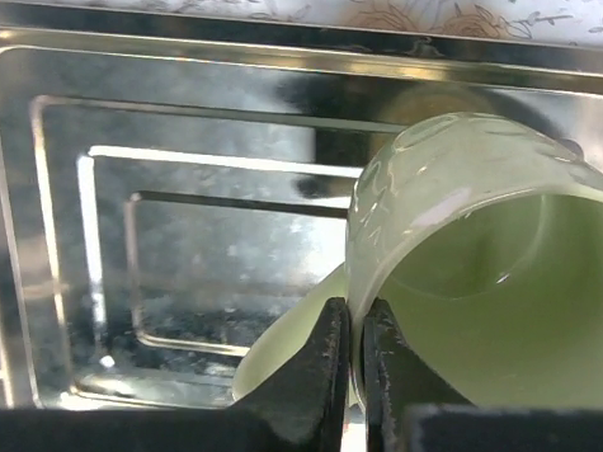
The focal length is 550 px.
Figure out whether the point at [172, 375] or the point at [500, 71] is nearer the camera.
point at [500, 71]
Does the point at [329, 367] appear deeper in the image than the point at [117, 339]? Write 1 for yes and 0 for no.
0
Which is closer: the point at [17, 282], the point at [364, 272]?
point at [364, 272]
Estimate the distance between the camera and the point at [345, 359]. I need it in centimeters. Number only.
9.6
Quick check: how far is the point at [117, 339] from the point at [329, 367] (centimeters)? Number only.
25.5
